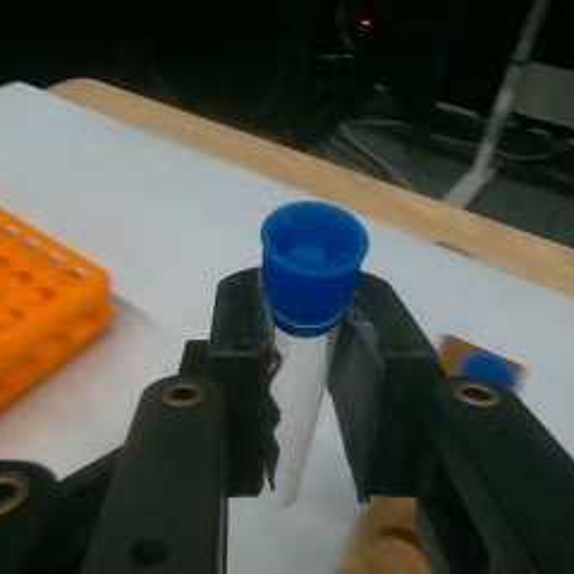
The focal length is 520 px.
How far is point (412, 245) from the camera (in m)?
0.42
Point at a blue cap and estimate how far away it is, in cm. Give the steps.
Location: (314, 233)
Opposite edges: (314, 202), (314, 336)
Size in pixels = 336 - 202 = 134 px
Real size ≈ 2.0 cm
Depth = focal length × real size / size in pixels = 520 × 2.0 / 134 = 7.8 cm
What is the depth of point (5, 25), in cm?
124.6
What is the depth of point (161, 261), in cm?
39.6
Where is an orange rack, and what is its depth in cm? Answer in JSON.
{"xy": [10, 295], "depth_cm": 29.5}
